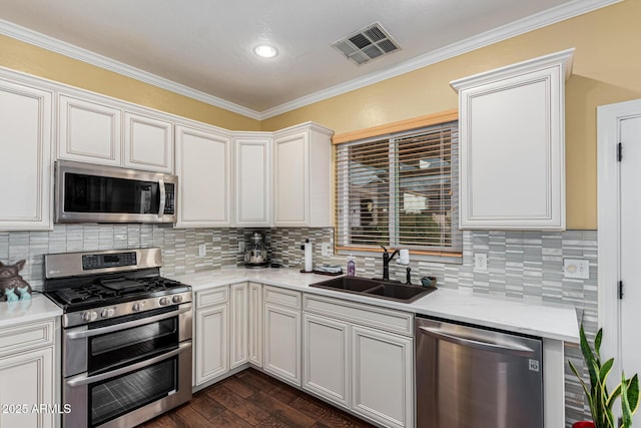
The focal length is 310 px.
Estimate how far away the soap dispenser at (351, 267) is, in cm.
287.9
